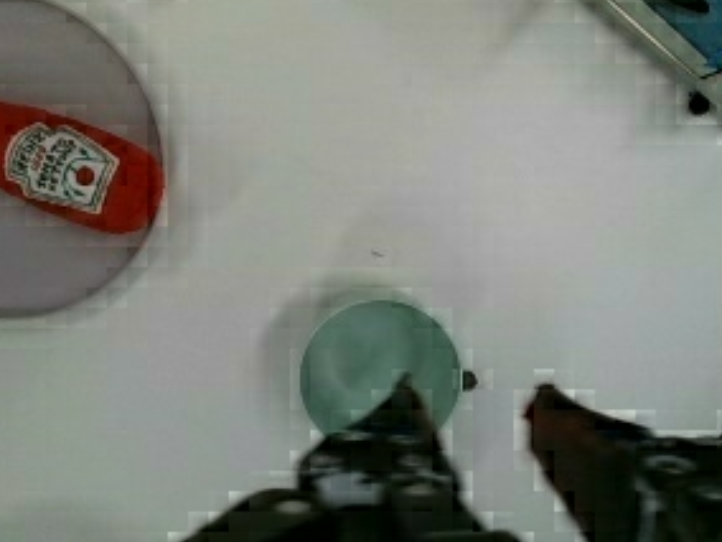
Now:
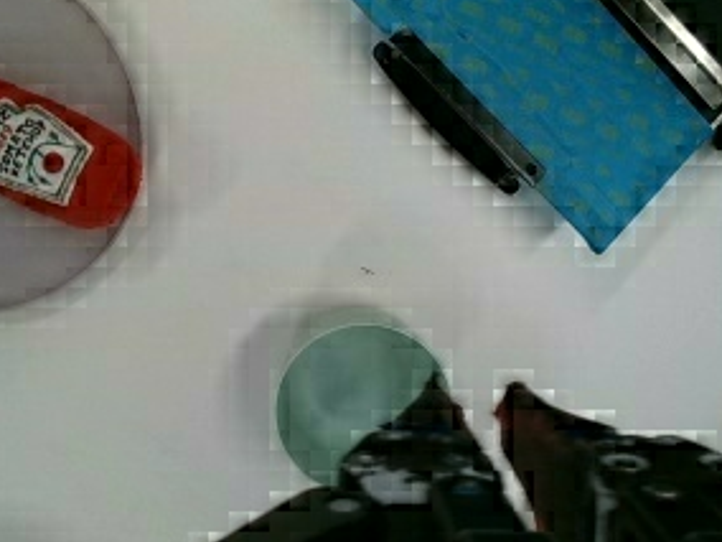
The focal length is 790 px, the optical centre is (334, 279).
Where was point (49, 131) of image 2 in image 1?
[79, 148]
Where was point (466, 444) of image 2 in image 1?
on the gripper
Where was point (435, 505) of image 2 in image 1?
on the gripper
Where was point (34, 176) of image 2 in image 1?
[69, 190]
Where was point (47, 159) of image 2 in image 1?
[79, 173]
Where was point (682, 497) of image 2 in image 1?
on the gripper
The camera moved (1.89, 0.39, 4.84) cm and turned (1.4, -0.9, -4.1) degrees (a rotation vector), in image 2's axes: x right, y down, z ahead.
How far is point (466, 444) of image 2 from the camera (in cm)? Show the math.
Match in image 1: it moves with the camera, so can't triangulate
Depth ≈ 13.6 cm
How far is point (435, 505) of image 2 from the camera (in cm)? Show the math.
Match in image 1: it moves with the camera, so can't triangulate
Depth ≈ 11.1 cm
